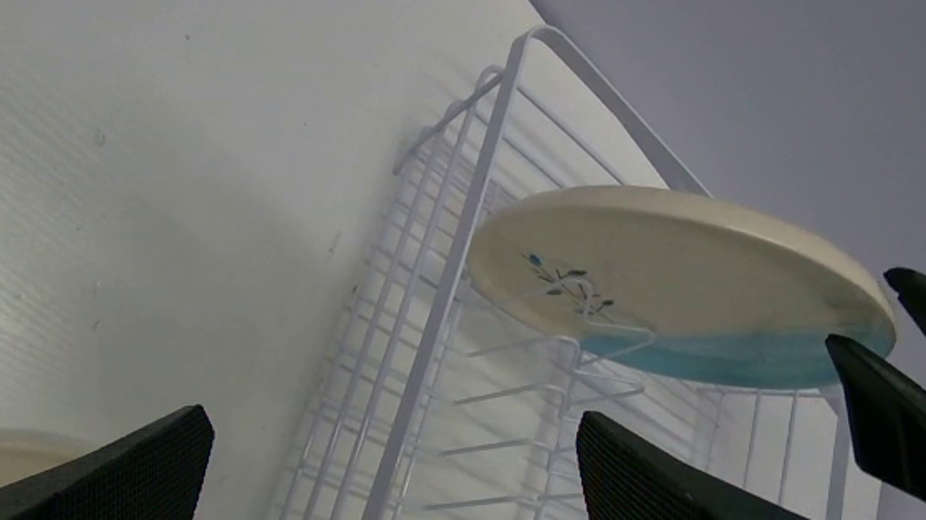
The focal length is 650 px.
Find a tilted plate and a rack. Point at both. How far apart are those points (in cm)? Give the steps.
Tilted plate: at (683, 280), depth ≈ 28.4 cm
Rack: at (451, 371), depth ≈ 39.5 cm
Offset in the image plane ≈ 10.6 cm
Depth offset = 39.5 − 28.4 = 11.1 cm
Total distance = √(offset in the image plane² + depth offset²) = √(10.6² + 11.1²) = 15.3 cm
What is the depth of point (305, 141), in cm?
34.1
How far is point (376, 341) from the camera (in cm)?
36.6
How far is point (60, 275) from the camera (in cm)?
26.8
